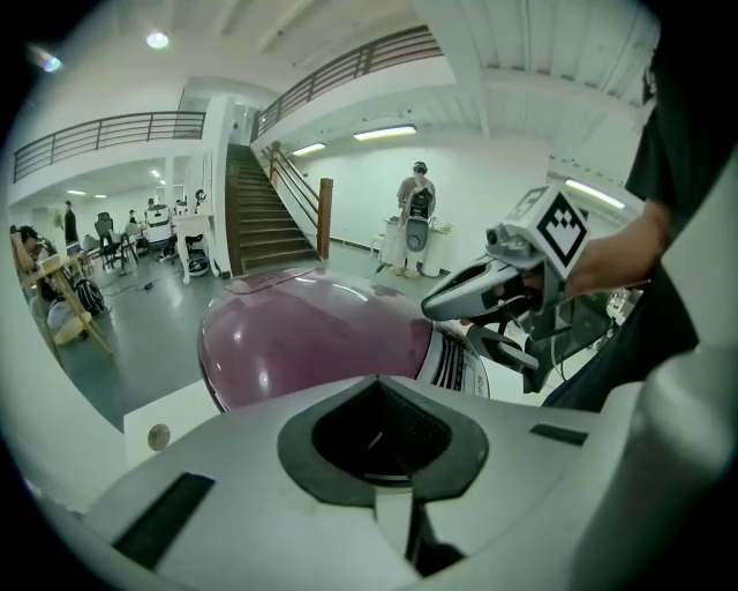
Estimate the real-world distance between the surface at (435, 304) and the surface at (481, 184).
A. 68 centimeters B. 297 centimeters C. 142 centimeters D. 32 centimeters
B
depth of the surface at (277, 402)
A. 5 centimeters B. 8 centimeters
B
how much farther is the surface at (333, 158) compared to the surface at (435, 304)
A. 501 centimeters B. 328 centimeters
B
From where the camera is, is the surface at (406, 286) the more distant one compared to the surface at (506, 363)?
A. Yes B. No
A
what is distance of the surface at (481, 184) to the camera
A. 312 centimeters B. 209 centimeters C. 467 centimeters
B
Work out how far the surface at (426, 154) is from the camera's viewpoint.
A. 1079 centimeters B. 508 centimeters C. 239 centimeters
C
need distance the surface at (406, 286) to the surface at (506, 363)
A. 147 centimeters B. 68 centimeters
A
